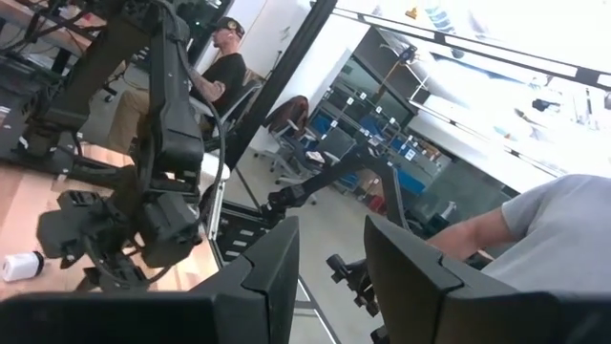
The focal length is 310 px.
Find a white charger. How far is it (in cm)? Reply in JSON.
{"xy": [24, 264], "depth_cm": 42.0}
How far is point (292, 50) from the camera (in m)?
0.722
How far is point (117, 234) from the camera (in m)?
0.392
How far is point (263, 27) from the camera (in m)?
4.348
